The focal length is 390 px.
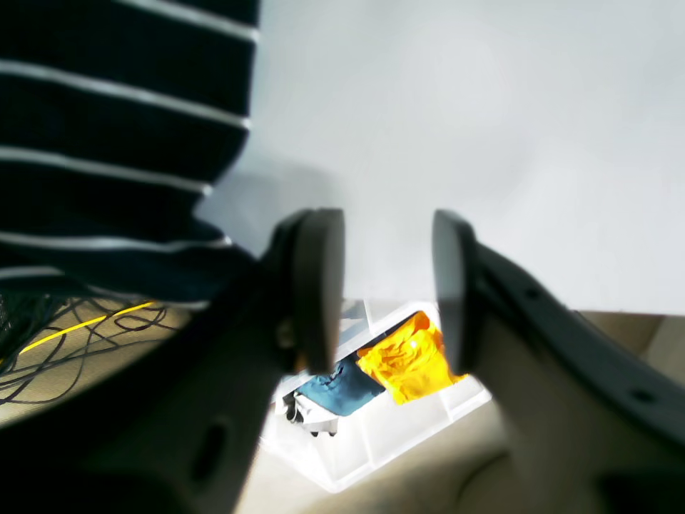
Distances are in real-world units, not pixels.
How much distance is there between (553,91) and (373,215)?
0.085m

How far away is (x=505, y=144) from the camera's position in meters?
0.149

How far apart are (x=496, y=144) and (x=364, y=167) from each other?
53mm

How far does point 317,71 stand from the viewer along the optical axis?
0.133 meters

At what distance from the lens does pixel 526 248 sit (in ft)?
0.562

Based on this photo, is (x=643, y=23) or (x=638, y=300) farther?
(x=638, y=300)

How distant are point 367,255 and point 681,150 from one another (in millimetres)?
148

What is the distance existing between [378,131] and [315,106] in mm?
24

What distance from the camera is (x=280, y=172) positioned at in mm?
146

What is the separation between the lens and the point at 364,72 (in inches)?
5.27

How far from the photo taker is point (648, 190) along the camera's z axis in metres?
0.165

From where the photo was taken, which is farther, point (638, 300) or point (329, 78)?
point (638, 300)

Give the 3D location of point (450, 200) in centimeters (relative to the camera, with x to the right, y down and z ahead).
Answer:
(4.5, -2.3, 15.8)

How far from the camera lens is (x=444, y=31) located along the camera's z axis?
0.428ft

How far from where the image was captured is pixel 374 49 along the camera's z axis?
5.16 inches

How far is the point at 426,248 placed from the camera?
0.166 metres

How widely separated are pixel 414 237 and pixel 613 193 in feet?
0.309

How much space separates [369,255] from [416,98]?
6.4cm

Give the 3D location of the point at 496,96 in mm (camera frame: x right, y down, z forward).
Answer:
(58, -60, 141)

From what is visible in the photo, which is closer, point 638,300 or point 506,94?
point 506,94

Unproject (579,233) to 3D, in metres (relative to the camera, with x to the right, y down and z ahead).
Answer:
(0.110, -0.011, 0.171)
